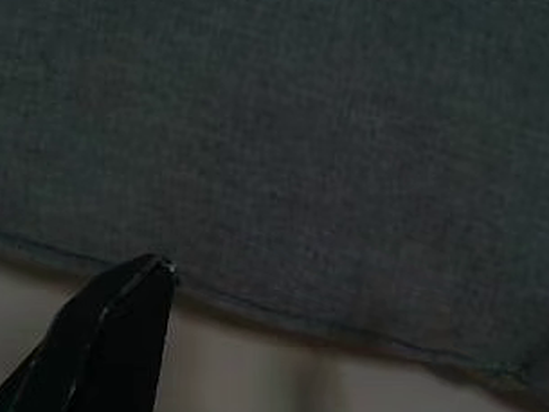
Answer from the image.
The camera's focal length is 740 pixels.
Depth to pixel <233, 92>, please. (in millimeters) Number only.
197

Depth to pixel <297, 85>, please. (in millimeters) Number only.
198

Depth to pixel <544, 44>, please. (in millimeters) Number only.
207

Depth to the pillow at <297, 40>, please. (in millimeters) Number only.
201

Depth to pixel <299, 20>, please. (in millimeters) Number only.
203

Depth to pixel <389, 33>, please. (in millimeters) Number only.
204

